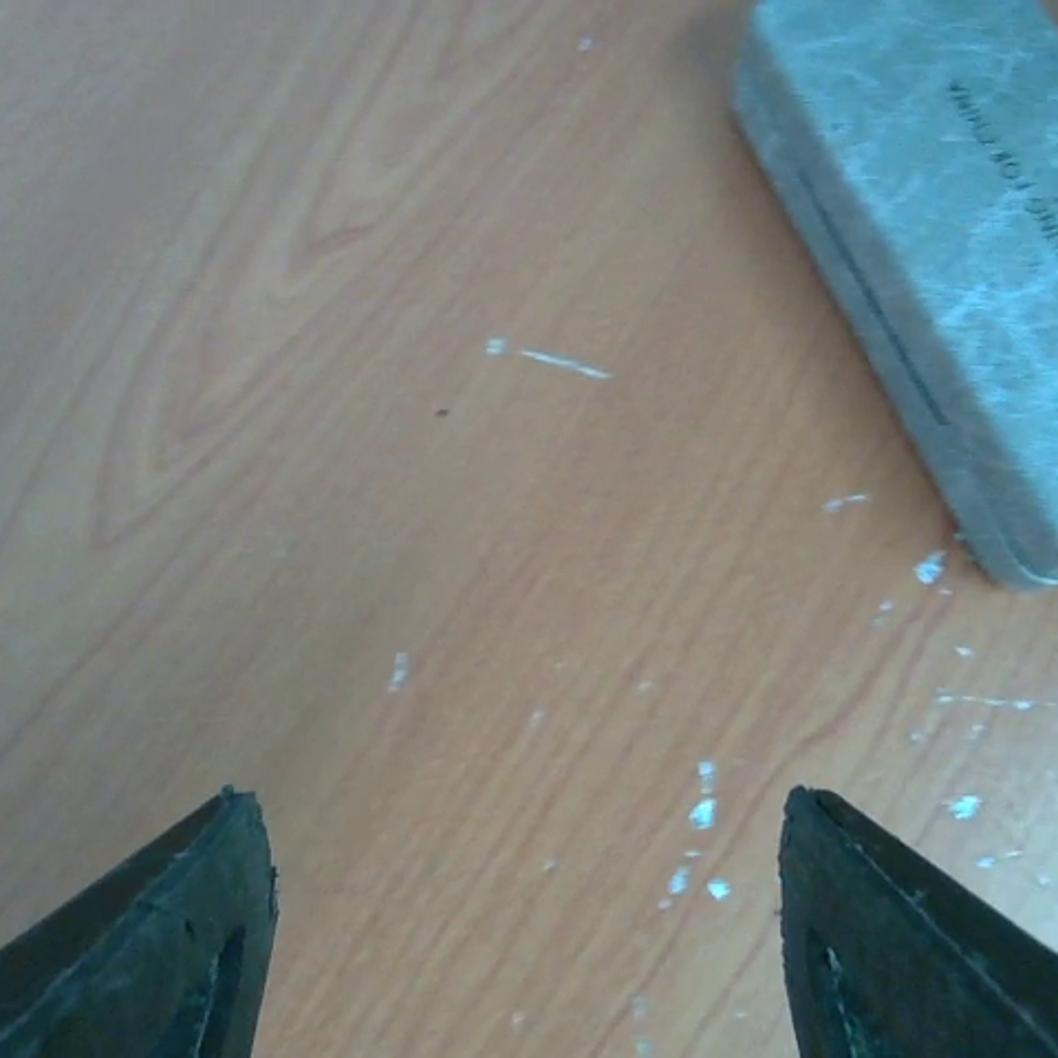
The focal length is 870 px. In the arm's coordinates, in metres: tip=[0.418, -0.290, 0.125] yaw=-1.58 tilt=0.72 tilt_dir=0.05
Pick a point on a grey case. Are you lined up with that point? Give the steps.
Grey case: at (1026, 281)
Going straight down, the gripper lands at: (551, 817)
Gap right in the image ≈ 0.109 m
Gap up in the image ≈ 0.114 m
Image right, in the arm's axes = (cos(yaw), sin(yaw)) = (cos(-1.58), sin(-1.58)) = (-0.009, -1.000)
Image up, in the arm's axes = (-sin(yaw), cos(yaw)) = (1.000, -0.009)
Move = gap right × image right + gap up × image up = 0.109 × (-0.009, -1.000) + 0.114 × (1.000, -0.009) = (0.113, -0.110) m
Target = tip + move = (0.418, -0.290) + (0.113, -0.110) = (0.531, -0.400) m
Distance to move = √(0.113² + (-0.110)²) = 0.158 m
Lined up (within 0.02 m)? 0.158 ≥ 0.02, so no
